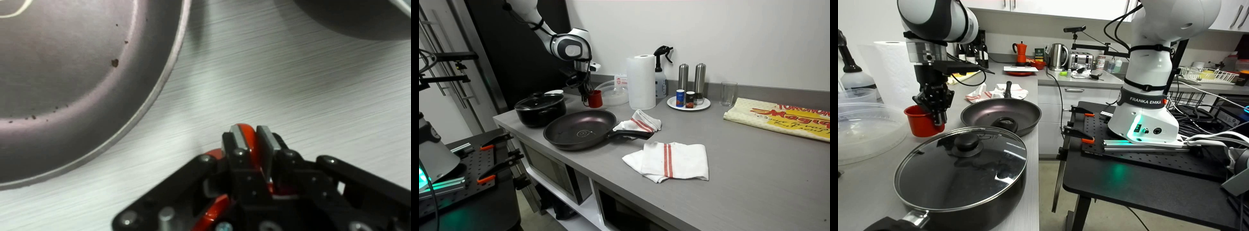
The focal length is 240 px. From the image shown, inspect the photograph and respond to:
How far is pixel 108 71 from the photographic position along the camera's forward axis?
21.4 cm

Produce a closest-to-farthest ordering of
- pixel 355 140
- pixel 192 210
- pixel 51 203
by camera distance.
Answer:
pixel 192 210 → pixel 51 203 → pixel 355 140

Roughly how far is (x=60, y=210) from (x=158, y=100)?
156 mm

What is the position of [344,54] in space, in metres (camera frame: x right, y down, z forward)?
(0.147, -0.065, 0.248)

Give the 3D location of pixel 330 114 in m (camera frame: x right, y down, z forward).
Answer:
(0.140, -0.002, 0.263)

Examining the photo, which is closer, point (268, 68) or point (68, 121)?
point (68, 121)

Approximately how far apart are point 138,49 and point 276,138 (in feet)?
0.462

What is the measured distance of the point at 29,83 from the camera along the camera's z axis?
0.678 ft

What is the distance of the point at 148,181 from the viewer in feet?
0.827

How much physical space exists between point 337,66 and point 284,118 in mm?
78

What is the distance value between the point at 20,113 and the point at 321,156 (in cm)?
24.4

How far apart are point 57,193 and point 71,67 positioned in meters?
0.130

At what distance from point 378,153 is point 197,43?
0.835 ft

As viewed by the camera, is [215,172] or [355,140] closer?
[215,172]

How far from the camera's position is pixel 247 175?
0.101 m

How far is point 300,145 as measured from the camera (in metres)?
0.268

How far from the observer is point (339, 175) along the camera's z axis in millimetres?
113

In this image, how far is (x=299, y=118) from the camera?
259 mm

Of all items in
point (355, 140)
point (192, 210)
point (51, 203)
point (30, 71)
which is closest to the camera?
point (192, 210)

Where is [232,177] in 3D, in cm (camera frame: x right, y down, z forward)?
(1.2, 2.8, 10.7)

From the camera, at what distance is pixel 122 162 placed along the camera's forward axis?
24.3 cm

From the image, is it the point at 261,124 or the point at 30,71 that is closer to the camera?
the point at 30,71

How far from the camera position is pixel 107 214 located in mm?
255
